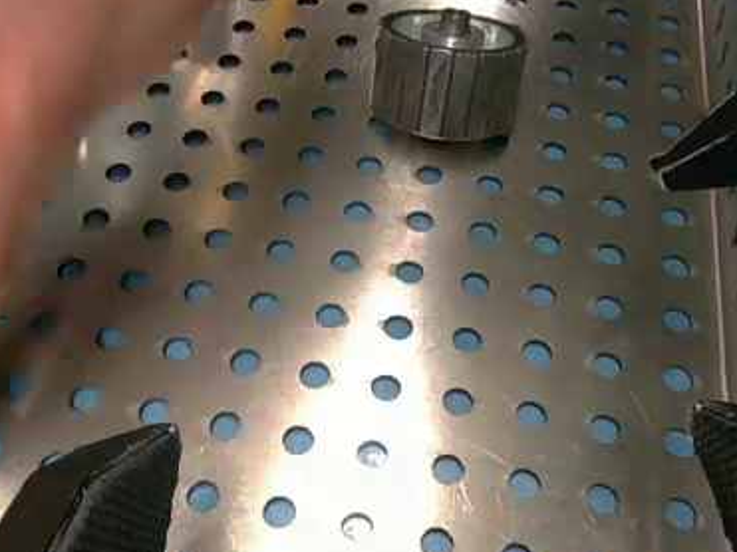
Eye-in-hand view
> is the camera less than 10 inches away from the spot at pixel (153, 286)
Yes.
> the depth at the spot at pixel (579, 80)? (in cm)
20.7
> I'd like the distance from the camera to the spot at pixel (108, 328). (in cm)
15.5
